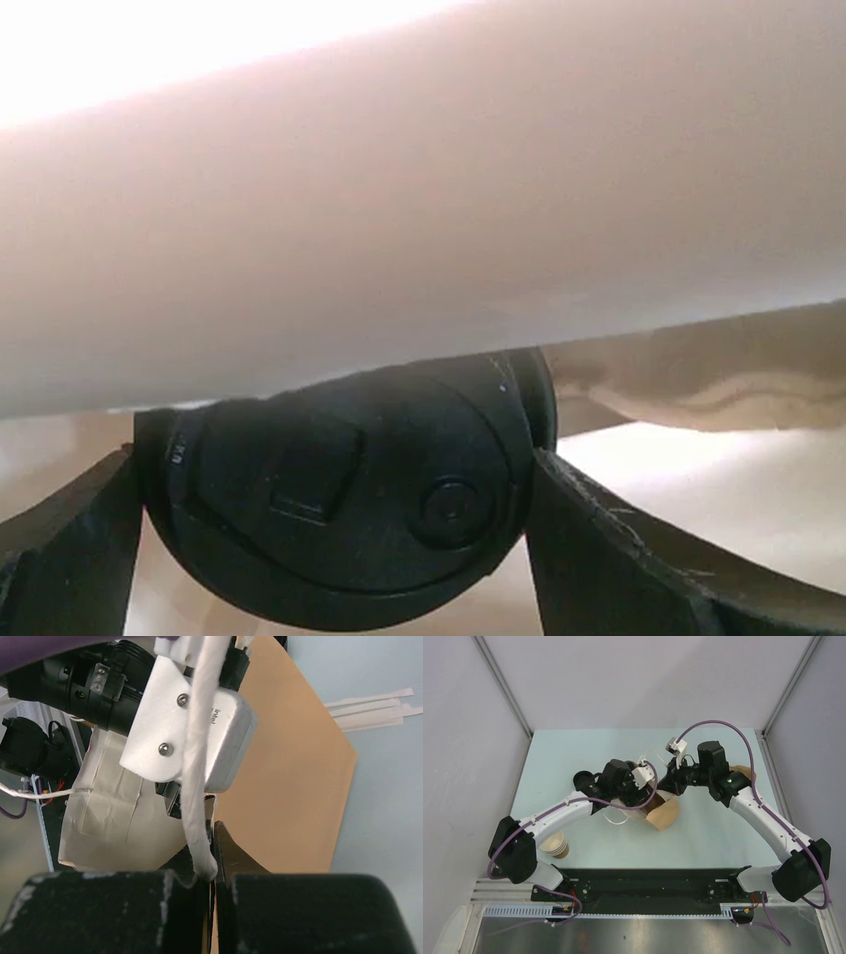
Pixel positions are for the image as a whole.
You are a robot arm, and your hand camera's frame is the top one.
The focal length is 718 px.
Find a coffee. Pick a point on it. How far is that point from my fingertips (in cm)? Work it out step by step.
Where the fingertips would meet: pixel (335, 470), depth ≈ 14.9 cm
Coffee: pixel (341, 535), depth ≈ 14.8 cm
Ahead = object depth − fingertip depth = 14.8 − 14.9 = -0.1 cm
Right of the fingertips ≈ 0.1 cm
Down from the fingertips ≈ 1.3 cm
Straight-line distance = √(ahead² + right² + down²) = √((-0.1)² + 0.1² + 1.3²) = 1.3 cm
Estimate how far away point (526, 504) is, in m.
0.148
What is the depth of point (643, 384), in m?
0.270
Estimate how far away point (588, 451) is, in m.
0.275
